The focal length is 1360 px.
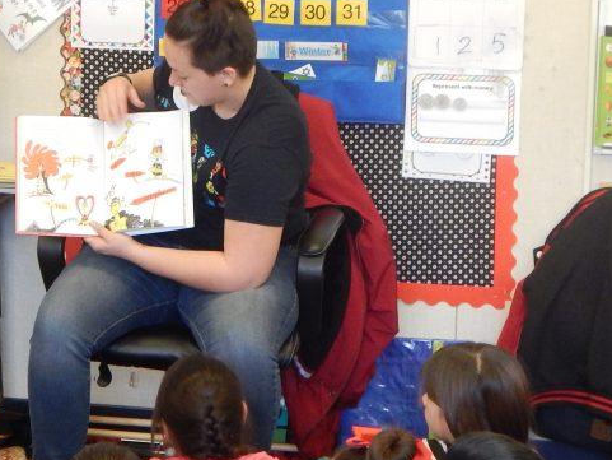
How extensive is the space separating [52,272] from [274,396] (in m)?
0.62

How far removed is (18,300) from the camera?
152 inches

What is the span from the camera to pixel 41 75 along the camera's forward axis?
3715mm

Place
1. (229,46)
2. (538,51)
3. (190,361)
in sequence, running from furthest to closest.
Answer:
(538,51), (229,46), (190,361)

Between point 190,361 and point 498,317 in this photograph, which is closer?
point 190,361

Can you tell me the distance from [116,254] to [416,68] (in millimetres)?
1014

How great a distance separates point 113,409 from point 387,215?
96cm

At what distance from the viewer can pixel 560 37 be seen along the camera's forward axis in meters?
3.55

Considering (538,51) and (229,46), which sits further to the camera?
(538,51)

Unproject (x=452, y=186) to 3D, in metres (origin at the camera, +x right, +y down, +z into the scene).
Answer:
(0.39, -0.12, 3.65)

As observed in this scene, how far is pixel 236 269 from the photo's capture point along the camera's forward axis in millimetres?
3039

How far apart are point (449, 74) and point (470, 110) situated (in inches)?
4.2

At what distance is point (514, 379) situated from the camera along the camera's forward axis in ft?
8.03

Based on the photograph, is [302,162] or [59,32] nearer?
[302,162]

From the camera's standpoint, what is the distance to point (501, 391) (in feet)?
7.94

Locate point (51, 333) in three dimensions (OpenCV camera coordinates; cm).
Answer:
(-56, 23, 301)

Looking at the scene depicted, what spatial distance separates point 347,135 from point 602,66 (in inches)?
26.7

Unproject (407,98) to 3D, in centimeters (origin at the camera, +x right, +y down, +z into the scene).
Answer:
(27, -35, 361)

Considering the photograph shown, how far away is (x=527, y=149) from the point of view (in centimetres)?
361

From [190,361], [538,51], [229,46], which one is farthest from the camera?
[538,51]

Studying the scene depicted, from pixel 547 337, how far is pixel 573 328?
68mm

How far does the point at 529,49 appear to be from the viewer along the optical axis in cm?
356

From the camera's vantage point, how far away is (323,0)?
3.59 metres
